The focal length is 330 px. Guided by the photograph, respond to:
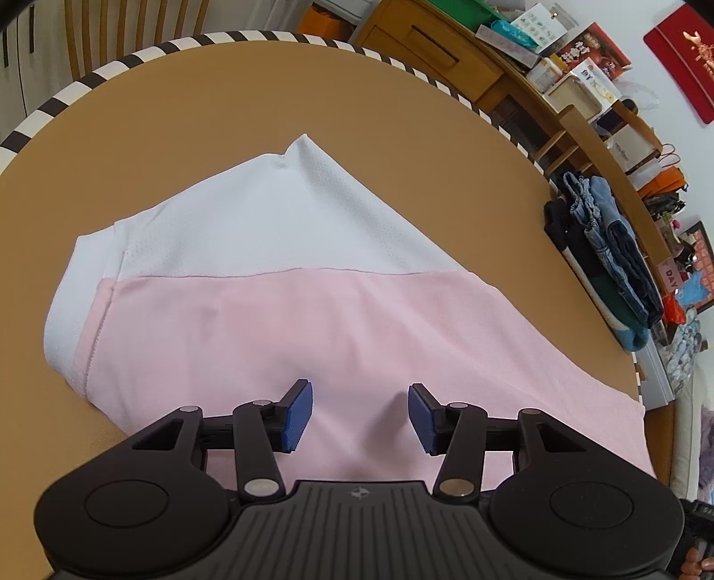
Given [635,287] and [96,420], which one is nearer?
[96,420]

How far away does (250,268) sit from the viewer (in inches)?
6.15

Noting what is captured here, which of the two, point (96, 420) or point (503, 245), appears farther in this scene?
point (503, 245)

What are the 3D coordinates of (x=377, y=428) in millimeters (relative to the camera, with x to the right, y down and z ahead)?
(7, 56, 149)

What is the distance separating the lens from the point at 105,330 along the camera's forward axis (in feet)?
0.387

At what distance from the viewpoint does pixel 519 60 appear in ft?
1.948

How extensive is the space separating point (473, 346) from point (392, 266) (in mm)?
69

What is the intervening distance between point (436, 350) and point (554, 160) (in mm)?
781

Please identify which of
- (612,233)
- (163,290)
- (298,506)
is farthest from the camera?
(612,233)

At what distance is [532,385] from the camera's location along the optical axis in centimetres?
21.2

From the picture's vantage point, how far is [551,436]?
78mm

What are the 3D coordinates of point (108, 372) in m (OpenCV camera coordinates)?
(-0.109, 0.028, 0.111)

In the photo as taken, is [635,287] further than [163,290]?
Yes

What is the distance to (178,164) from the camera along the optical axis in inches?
6.81

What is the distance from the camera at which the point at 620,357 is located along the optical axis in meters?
0.382

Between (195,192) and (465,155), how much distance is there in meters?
0.307

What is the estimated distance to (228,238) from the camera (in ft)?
0.528

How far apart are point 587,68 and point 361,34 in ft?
2.097

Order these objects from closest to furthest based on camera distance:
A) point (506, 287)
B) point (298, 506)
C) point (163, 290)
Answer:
point (298, 506) → point (163, 290) → point (506, 287)

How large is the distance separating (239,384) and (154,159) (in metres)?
0.153

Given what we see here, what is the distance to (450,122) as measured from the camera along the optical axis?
1.240 ft

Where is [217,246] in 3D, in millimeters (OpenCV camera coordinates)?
(-73, -31, 155)

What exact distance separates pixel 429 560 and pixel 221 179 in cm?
20.5
